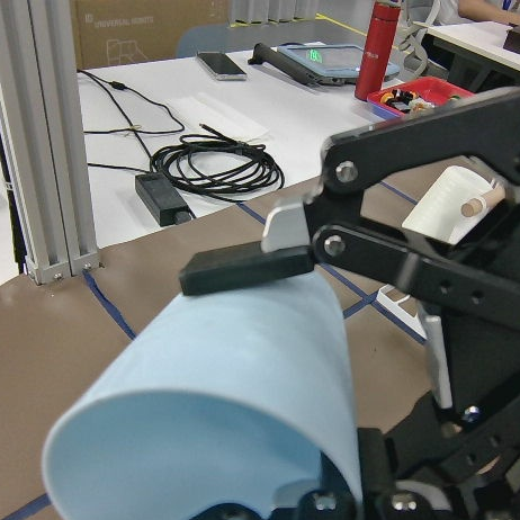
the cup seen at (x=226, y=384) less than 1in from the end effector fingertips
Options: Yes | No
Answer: No
